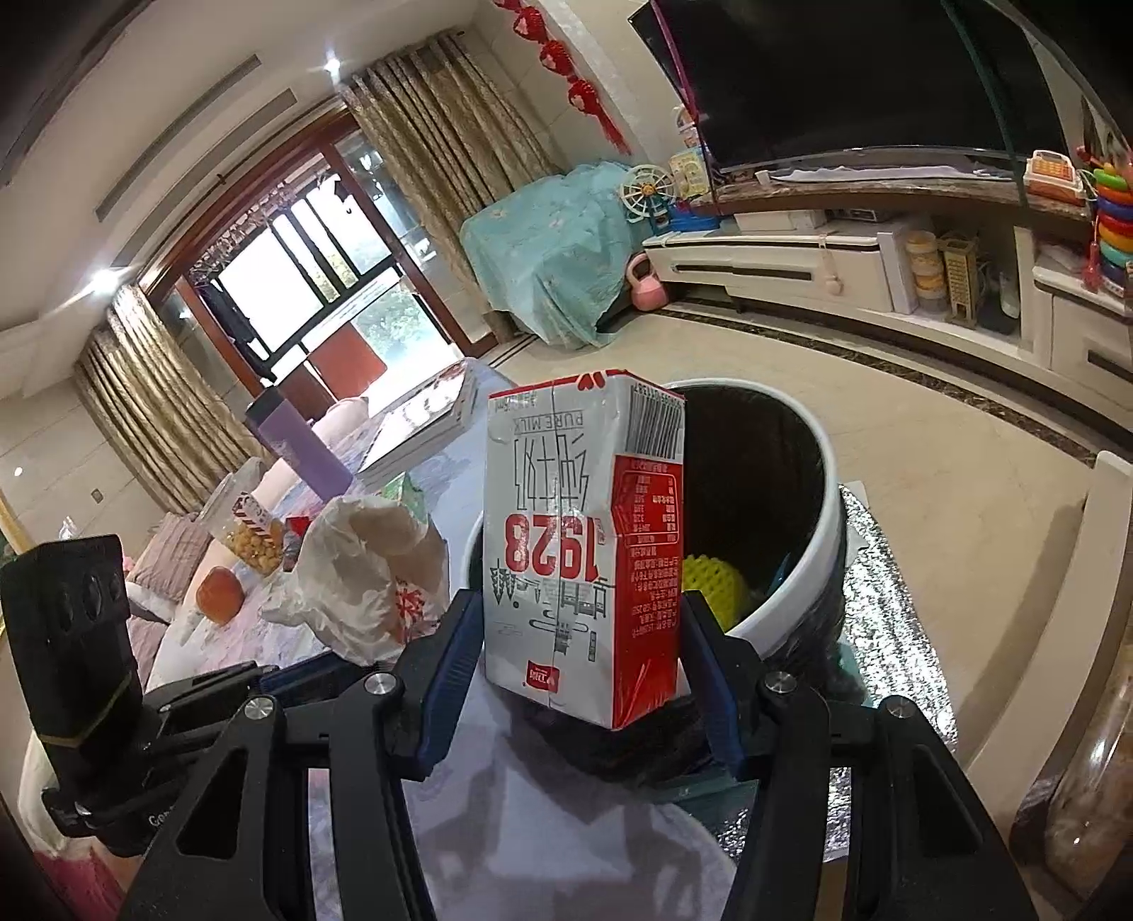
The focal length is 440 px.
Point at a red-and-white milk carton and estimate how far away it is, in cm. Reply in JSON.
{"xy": [584, 548], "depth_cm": 9.7}
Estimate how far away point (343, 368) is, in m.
3.125
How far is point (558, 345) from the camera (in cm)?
188.4
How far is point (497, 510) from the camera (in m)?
0.115
